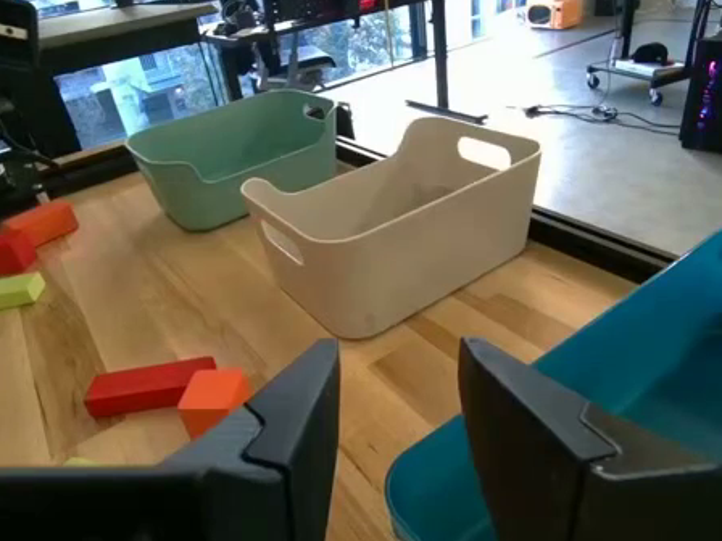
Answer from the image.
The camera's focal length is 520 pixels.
If a waterline drawn on the image rose steadily from its bottom edge, which of the orange block located at (218, 393) or the yellow-green block located at (10, 292) would it reach last?
A) the orange block
B) the yellow-green block
B
Gust hitting the orange block located at (218, 393) on its centre-facing side: would it move left or right in the photo?
A) right
B) left
B
If you flipped this picture across its horizontal axis, on which side of the yellow-green block located at (10, 292) would the orange block located at (218, 393) be: left or right?
A) left
B) right
B
Does a push to the left in the image carry the yellow-green block located at (10, 292) away from or toward the red block located at (142, 388)?
A) toward
B) away from
B
